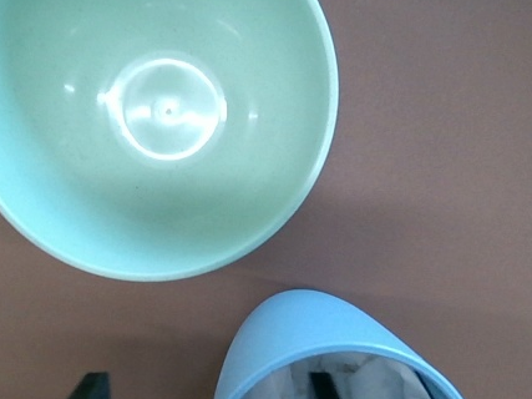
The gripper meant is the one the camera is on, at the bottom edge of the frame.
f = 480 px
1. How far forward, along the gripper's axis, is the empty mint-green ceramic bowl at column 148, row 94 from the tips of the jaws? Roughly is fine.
2 inches
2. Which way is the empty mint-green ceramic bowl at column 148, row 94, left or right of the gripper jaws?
Left
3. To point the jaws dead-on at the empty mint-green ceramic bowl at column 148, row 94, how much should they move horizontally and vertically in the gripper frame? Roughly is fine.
1 inch to the left, then 4 inches up
